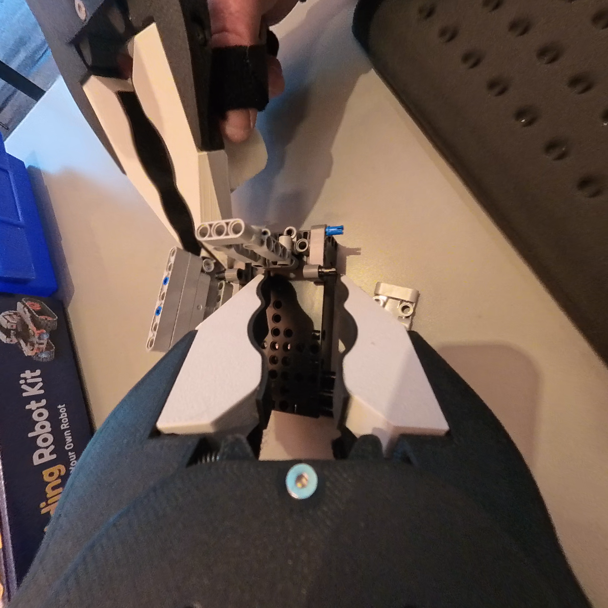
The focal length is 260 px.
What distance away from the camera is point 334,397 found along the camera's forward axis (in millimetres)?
82

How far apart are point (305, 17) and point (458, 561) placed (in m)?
0.303

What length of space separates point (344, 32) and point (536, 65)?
5.10 inches

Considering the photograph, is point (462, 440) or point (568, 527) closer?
point (462, 440)

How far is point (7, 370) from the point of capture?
0.642 ft

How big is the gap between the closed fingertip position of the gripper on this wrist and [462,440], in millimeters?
110

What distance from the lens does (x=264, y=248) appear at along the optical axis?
0.361 ft

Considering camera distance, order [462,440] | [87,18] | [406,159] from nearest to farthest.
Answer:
1. [462,440]
2. [87,18]
3. [406,159]

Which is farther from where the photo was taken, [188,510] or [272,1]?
[272,1]

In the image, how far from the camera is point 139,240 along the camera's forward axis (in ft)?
0.760

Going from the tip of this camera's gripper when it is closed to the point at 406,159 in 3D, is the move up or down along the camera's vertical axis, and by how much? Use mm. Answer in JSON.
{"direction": "up", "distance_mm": 74}

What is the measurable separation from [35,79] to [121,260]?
8.808 feet

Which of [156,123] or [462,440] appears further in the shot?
[156,123]

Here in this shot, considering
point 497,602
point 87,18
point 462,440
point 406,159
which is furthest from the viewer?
point 406,159

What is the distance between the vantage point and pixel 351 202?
0.168 meters

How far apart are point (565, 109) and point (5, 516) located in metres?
0.382

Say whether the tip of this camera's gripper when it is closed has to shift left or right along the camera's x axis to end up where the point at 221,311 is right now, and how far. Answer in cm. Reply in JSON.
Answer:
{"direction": "left", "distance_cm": 3.3}

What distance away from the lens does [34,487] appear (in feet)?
0.578

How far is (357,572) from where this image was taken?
0.039 metres

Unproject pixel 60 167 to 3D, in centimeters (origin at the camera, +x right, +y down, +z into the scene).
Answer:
(-27.2, -15.3, 28.6)

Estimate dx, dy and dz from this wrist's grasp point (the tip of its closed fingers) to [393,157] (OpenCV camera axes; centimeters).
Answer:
(5.6, -7.7, 1.0)

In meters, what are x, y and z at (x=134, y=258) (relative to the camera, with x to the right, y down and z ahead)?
(-0.154, -0.041, 0.231)

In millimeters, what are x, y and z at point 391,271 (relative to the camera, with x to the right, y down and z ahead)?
(53, -20, 155)

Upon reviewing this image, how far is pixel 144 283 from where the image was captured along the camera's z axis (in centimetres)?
22.3

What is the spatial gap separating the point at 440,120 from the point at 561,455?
0.179 m

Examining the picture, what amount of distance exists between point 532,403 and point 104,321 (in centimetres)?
31.8

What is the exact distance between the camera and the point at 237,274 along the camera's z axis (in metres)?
0.144
